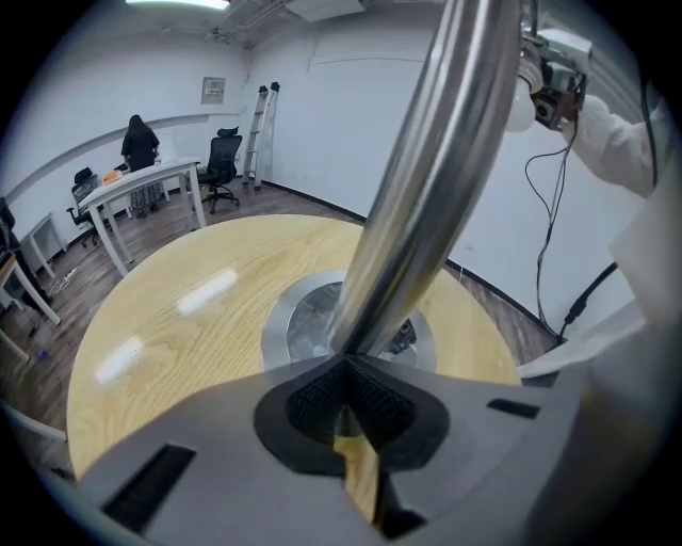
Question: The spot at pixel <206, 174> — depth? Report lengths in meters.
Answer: 1.53

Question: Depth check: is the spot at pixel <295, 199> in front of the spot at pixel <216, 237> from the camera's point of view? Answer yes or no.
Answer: No

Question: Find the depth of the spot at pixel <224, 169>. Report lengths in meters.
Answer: 1.68

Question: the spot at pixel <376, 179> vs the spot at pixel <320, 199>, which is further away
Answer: spot at pixel <320, 199>

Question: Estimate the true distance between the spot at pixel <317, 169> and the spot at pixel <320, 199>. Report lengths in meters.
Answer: 0.50

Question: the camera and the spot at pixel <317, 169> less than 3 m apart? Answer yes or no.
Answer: Yes

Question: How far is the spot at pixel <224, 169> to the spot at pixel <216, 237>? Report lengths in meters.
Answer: 2.42

